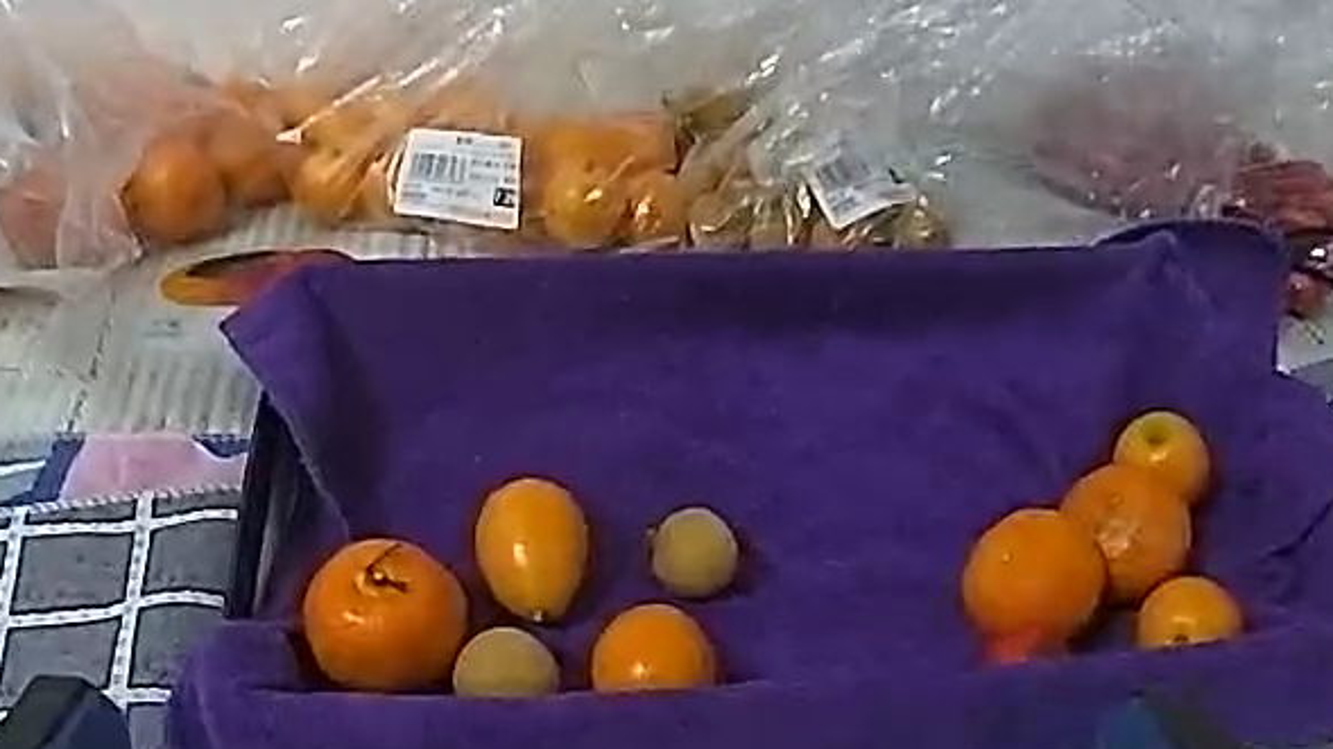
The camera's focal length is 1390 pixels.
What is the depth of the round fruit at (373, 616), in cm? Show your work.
Actual size ≈ 4.5 cm
Edge pixels: (295, 616), (467, 616)
Apparent size = 467 - 295 = 172 px
Depth = focal length · actual size / apparent size = 1390 · 4.5 / 172 = 36.4 cm
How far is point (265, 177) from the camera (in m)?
0.590
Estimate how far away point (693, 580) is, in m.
0.394
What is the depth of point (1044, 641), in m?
0.363
